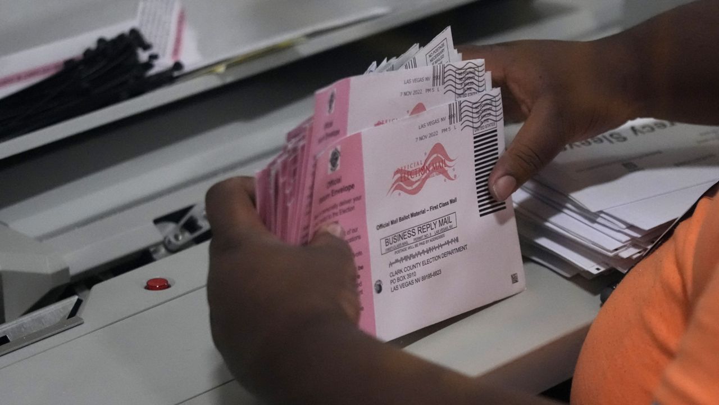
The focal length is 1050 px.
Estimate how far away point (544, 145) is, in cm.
77.3
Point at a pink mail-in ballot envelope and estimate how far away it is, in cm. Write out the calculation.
Pixel: (423, 215)
Edges: (421, 113), (425, 325)
Size in pixels = sqrt((425 - 421)^2 + (325 - 113)^2) = 212 px
Real size ≈ 14.5 cm
Distance from the camera = focal length * real size / size in pixels = 1050 * 14.5 / 212 = 71.8 cm
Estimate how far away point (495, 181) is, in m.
0.739
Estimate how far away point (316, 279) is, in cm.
59.9
